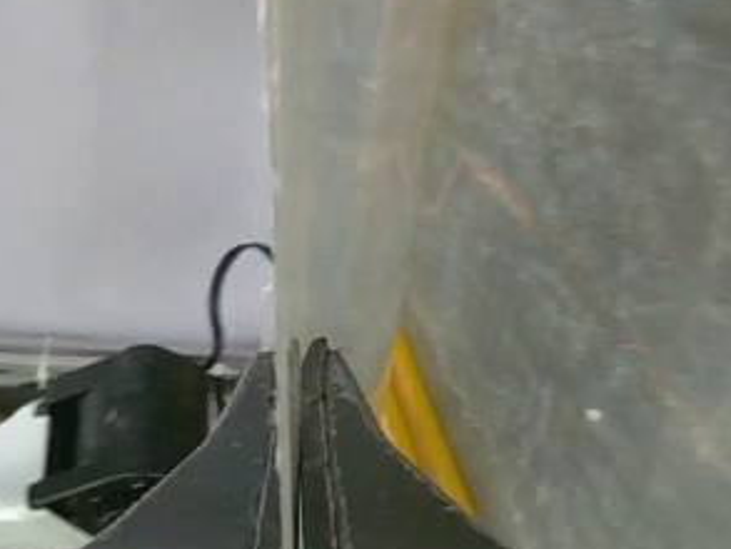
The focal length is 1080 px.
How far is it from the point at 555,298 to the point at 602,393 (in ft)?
0.146

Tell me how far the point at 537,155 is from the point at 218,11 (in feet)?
1.327

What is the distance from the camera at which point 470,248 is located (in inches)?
16.44

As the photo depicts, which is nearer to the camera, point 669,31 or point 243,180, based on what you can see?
point 669,31

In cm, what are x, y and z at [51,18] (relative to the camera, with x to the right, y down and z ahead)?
(-20.6, -16.8, 69.3)

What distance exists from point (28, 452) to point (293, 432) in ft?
1.369

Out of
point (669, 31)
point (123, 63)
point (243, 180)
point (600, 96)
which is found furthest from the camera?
point (243, 180)

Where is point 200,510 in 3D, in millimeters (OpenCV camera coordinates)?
(-14, 19, 89)

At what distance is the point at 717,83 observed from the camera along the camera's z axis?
0.255 m

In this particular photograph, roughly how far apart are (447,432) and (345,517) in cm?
34.7

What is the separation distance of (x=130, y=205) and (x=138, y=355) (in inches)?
12.31

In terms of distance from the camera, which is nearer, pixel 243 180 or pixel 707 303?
pixel 707 303

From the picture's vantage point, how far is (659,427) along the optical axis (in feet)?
0.891

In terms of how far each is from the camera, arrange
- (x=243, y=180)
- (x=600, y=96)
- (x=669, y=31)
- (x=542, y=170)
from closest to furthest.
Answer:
(x=669, y=31) → (x=600, y=96) → (x=542, y=170) → (x=243, y=180)

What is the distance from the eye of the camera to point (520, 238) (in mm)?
369

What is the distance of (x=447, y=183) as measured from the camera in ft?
1.478

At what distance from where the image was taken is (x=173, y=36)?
0.713 m

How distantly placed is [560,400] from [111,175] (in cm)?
52.8

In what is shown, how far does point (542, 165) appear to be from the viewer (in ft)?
1.160

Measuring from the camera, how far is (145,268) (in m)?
0.846

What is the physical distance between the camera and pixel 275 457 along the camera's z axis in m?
0.101

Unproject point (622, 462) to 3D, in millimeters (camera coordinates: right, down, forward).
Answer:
(68, 50, 290)

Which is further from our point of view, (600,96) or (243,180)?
(243,180)
